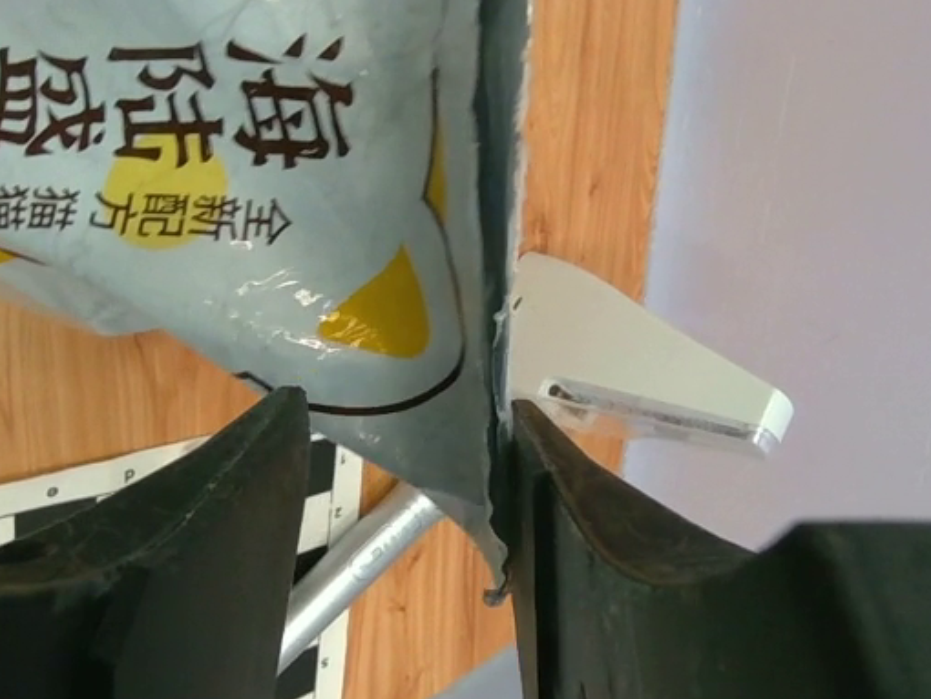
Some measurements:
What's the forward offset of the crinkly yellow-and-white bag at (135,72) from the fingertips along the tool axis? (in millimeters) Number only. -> 51
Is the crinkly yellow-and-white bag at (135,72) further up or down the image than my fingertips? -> Up.
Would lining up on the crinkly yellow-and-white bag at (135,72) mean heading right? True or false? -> False.
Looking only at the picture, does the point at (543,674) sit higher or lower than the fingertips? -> Lower.
